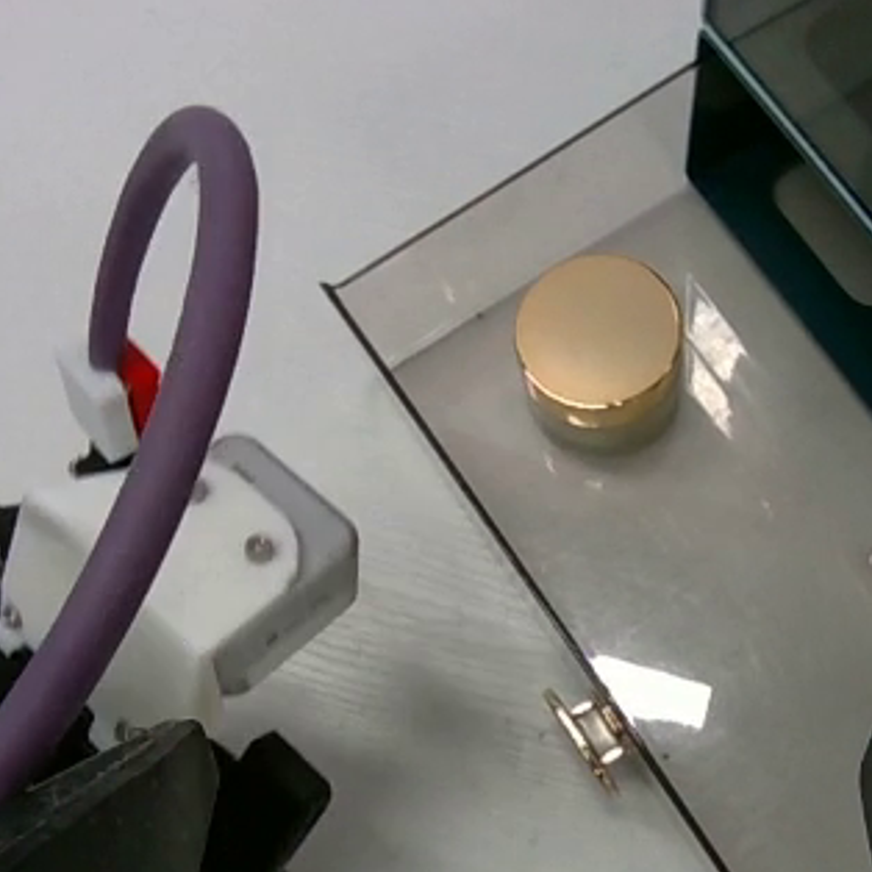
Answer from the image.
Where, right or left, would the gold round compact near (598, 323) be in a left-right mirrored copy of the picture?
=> left
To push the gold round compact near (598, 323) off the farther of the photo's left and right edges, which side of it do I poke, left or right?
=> right
